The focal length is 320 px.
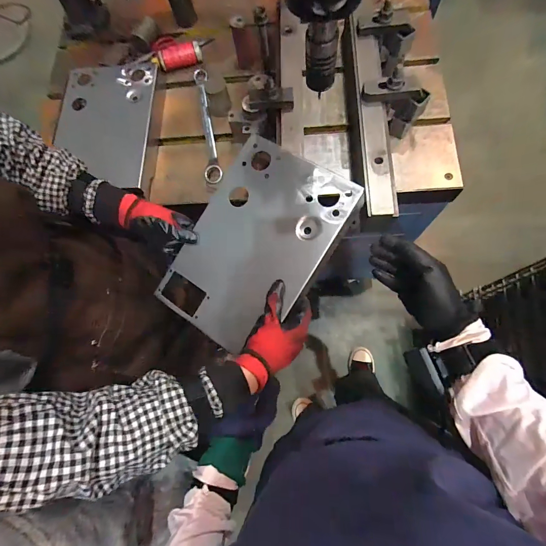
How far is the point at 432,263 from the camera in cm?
40.7

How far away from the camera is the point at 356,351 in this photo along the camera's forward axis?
123.9cm

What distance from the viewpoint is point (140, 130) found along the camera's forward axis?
670mm

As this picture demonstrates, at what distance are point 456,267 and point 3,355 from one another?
1721mm

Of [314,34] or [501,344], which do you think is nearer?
[314,34]

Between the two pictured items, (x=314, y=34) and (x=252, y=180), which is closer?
(x=314, y=34)

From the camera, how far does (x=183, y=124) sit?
0.688m

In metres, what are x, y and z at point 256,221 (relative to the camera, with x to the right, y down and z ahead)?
(-0.025, -0.079, 0.482)

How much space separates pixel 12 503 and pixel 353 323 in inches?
46.15

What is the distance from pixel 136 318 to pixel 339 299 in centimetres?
90.3

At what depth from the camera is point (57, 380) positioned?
436mm

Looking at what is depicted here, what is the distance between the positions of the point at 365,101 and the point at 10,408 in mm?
647

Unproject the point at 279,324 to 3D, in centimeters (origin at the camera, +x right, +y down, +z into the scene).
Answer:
(0.9, 7.0, 43.4)

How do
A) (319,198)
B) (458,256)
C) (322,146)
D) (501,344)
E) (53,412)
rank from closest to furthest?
(53,412) → (319,198) → (322,146) → (501,344) → (458,256)

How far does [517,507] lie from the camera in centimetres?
29.8

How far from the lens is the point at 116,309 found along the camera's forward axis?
522 millimetres

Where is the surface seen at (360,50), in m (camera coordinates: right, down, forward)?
(0.163, -0.413, 0.588)

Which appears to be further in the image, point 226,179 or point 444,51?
point 444,51

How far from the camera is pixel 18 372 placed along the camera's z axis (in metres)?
0.373

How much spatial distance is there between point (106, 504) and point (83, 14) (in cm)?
103.7

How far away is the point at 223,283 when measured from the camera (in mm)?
489

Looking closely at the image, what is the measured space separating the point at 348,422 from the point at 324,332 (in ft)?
3.052

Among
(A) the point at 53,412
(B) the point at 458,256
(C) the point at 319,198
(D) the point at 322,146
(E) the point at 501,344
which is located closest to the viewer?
(A) the point at 53,412
